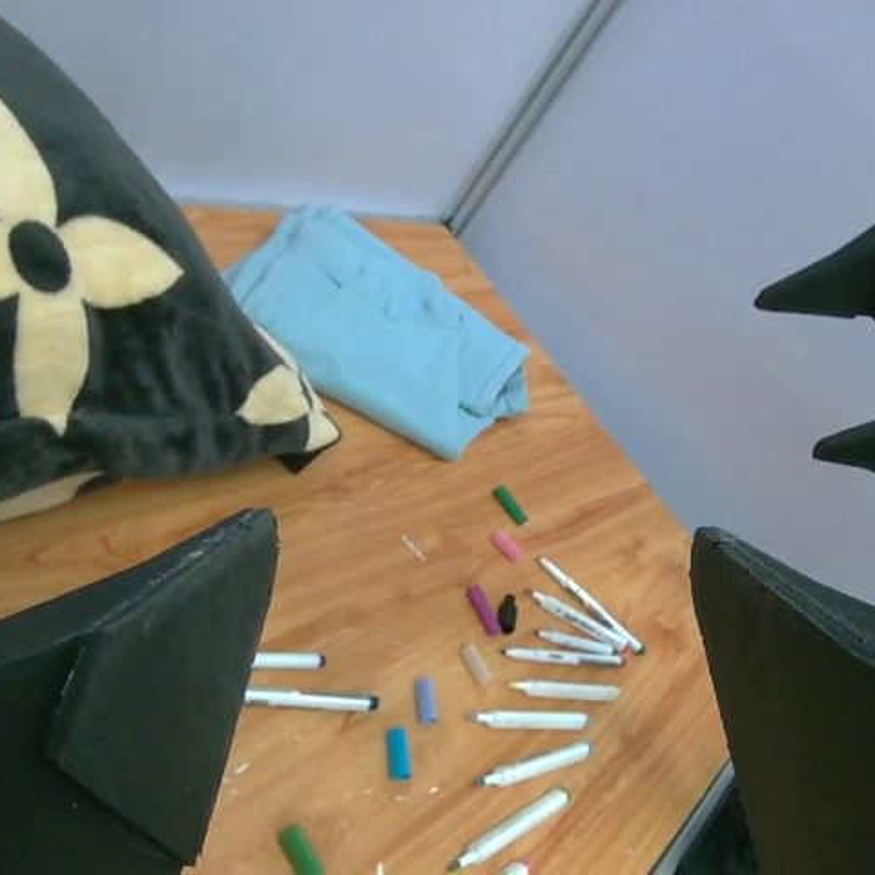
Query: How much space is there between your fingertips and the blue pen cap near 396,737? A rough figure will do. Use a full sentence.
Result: Distance from the claw tips to the blue pen cap near 396,737 is estimated at 14 in.
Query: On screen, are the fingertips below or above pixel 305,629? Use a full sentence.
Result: The fingertips appear above pixel 305,629 in the image.
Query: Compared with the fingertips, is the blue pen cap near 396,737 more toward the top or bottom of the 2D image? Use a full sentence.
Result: The blue pen cap near 396,737 is nearer the bottom of the 2D image than the fingertips.
